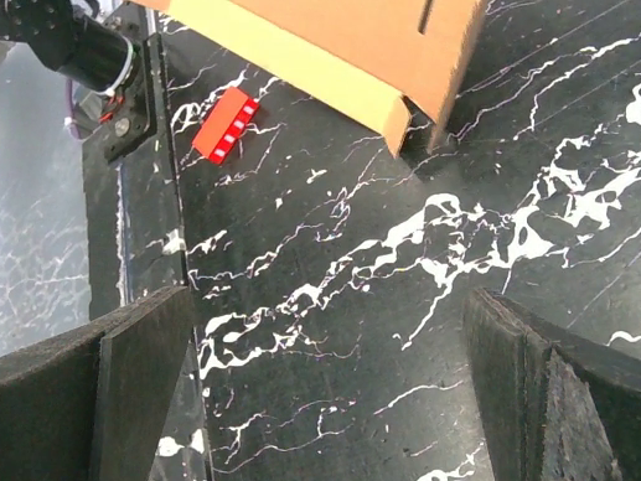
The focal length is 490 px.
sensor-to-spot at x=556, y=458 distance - 8.4 centimetres
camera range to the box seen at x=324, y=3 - 27.4 centimetres
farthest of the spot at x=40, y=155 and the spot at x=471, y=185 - The spot at x=40, y=155
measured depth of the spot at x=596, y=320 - 21.7 centimetres
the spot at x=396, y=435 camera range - 25.9 centimetres
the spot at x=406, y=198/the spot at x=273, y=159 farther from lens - The spot at x=273, y=159
